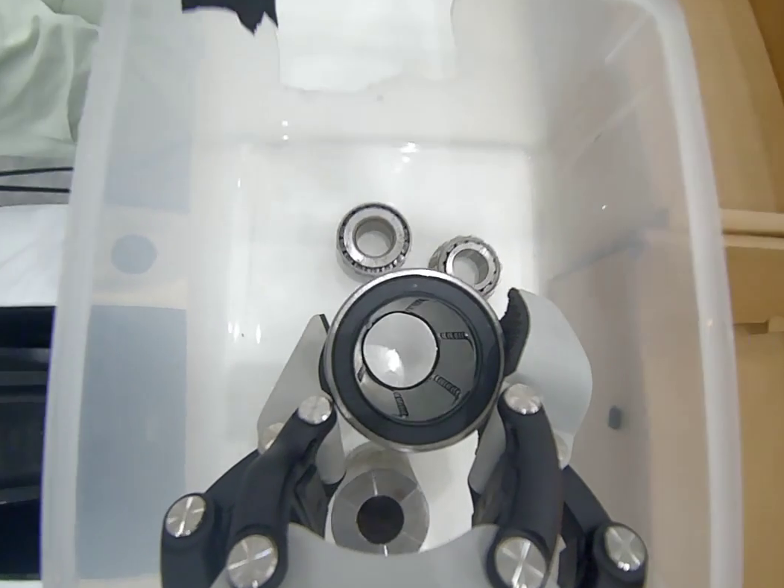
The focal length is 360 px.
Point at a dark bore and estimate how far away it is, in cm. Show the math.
Pixel: (381, 513)
Edges: (363, 536), (398, 502)
Apparent size = √((398 - 363)² + (536 - 502)²) = 49 px
Real size ≈ 1.8 cm
Distance = focal length × real size / apparent size = 360 × 1.8 / 49 = 13.2 cm
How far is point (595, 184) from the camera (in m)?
0.16
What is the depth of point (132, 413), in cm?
11.9
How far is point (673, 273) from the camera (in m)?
0.12
